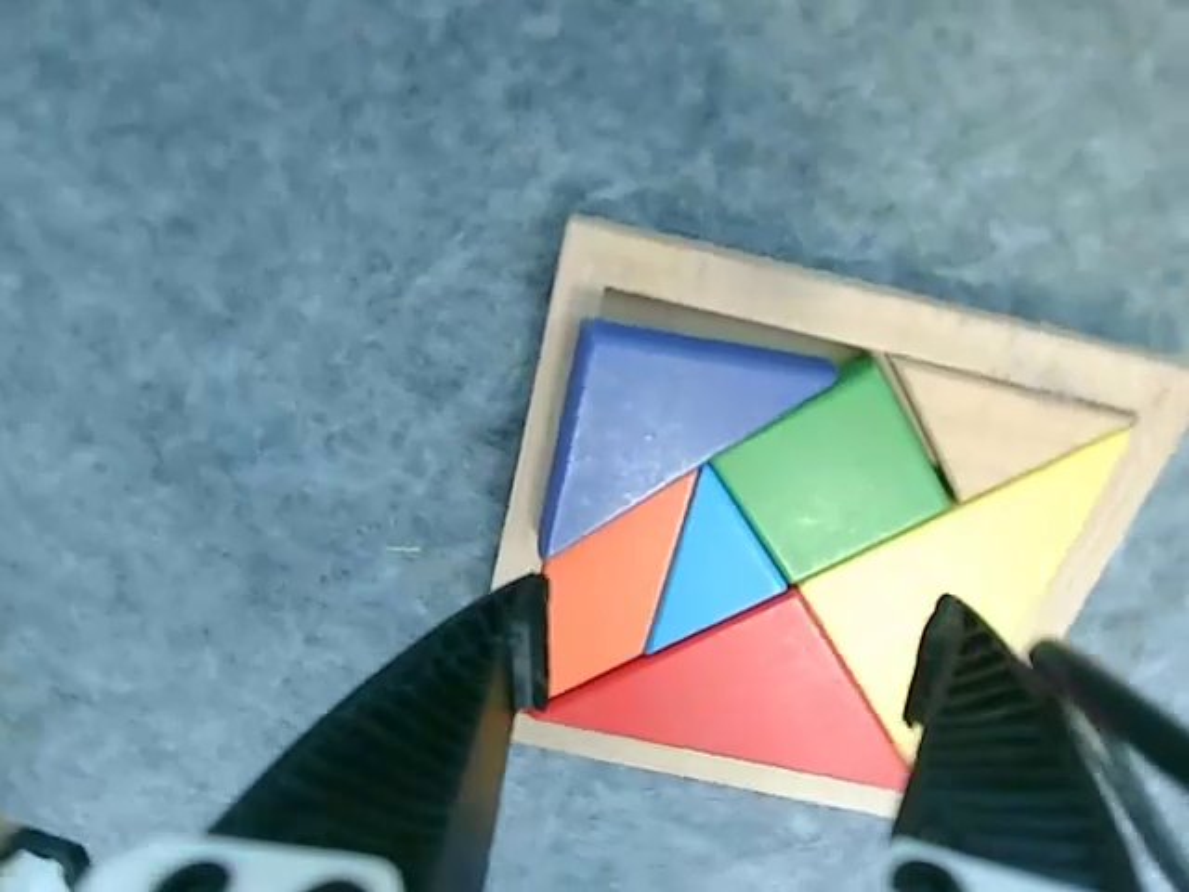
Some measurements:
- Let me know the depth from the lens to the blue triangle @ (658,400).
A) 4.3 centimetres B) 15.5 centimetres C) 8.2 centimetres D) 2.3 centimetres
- B)
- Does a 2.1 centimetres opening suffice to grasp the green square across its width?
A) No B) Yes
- A)
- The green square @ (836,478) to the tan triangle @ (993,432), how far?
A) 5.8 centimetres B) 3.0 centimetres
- B)
